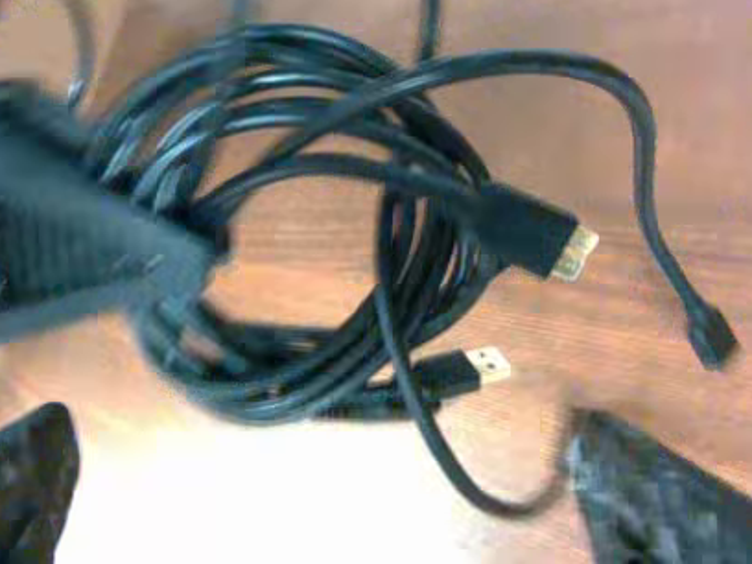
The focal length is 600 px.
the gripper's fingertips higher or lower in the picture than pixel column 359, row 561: higher
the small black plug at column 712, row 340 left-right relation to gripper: right
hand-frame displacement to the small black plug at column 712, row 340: right: 16.0 cm / down: 7.4 cm / forward: 13.6 cm
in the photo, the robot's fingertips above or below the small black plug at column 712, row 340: below
